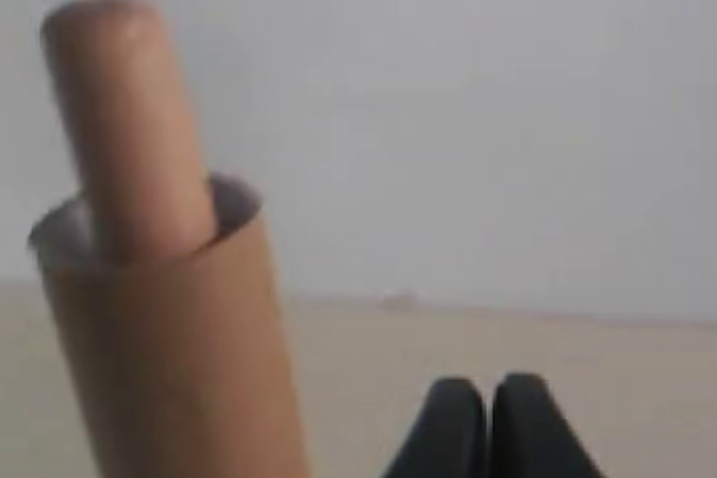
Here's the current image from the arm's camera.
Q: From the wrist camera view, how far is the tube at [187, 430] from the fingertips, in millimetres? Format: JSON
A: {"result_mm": 131}
